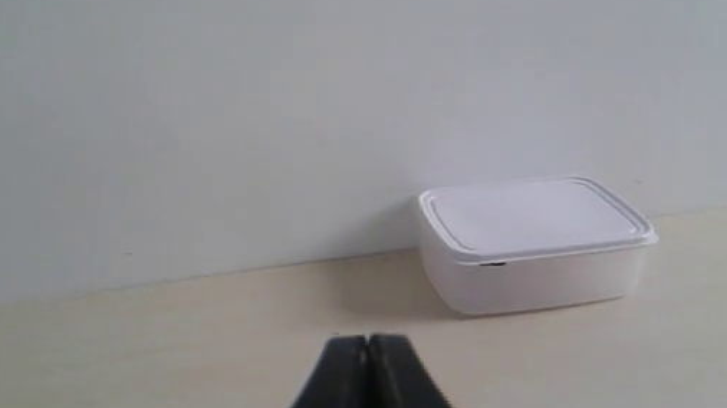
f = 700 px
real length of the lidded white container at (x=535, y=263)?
0.194 m.
